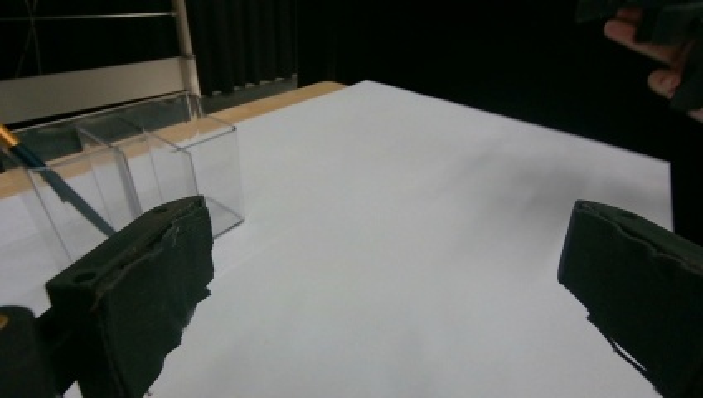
- How do the spot at pixel column 382, row 204 and the spot at pixel column 508, row 103 compare, which is closer to the camera?
(A) the spot at pixel column 382, row 204
(B) the spot at pixel column 508, row 103
- (A)
- How far does the spot at pixel column 382, row 204 sit from the spot at pixel column 484, row 237?
(A) 0.7 inches
(B) 2.2 inches
(C) 1.3 inches
(D) 3.9 inches
- (D)
- So how far away from us is the spot at pixel column 425, row 85 in this picture?
(A) 23.9 inches
(B) 50.8 inches
(C) 11.2 inches
(D) 108.0 inches
- (B)
- Which is more close to camera, the spot at pixel column 27, row 251 or the spot at pixel column 606, row 319?
(A) the spot at pixel column 27, row 251
(B) the spot at pixel column 606, row 319
- (B)
- Identify whichever of the spot at pixel column 133, row 334 and the spot at pixel column 484, row 237 lies farther from the camera.
(A) the spot at pixel column 484, row 237
(B) the spot at pixel column 133, row 334
- (A)
- How far is the spot at pixel column 425, row 85 away from the spot at pixel column 27, row 251?
(A) 18.8 inches
(B) 48.2 inches
(C) 30.1 inches
- (B)
- How far would I have to move to get from the spot at pixel column 133, row 334 to the spot at pixel column 606, row 319 in a straight line?
(A) 6.7 inches
(B) 13.1 inches
(C) 3.4 inches
- (C)
